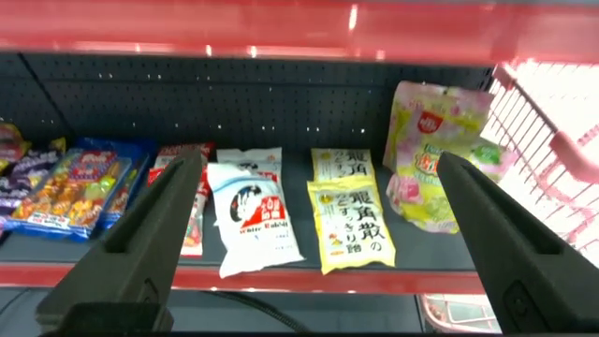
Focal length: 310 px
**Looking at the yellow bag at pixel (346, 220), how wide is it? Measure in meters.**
0.114 meters

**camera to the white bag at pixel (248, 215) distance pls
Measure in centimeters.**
50.0 centimeters

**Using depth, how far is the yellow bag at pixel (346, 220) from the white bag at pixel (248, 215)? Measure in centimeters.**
16.2 centimeters

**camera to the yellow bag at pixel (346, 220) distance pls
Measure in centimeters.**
51.8 centimeters

